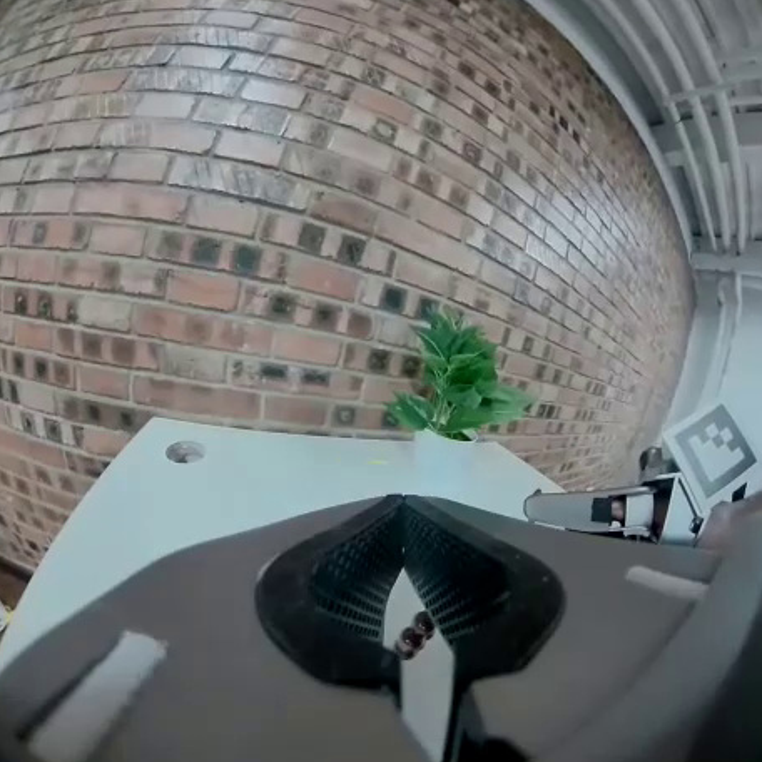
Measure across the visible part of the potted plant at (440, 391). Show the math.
Actual size: about 18.9 cm
Opposite edges: (397, 421), (495, 354)
Size in the image = sqrt((495 - 397)^2 + (421 - 354)^2) = 119 px
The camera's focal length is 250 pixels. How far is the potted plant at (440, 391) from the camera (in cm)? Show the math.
Depth = focal length * actual size / size in the image = 250 * 18.9 / 119 = 39.7 cm
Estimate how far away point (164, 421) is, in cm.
33.8
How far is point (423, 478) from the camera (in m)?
0.422
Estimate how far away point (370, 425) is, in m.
0.515
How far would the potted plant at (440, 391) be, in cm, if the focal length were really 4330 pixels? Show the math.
Depth = focal length * actual size / size in the image = 4330 * 18.9 / 119 = 687.7 cm
